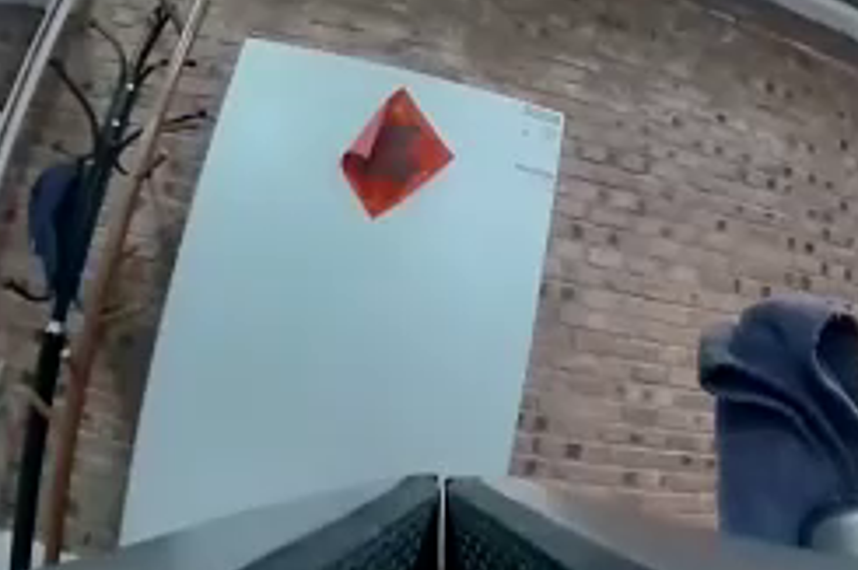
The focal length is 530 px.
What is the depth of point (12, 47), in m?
1.34
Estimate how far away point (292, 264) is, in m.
0.72
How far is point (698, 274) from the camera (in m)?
1.46
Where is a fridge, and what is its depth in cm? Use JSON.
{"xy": [330, 312], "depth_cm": 71.4}
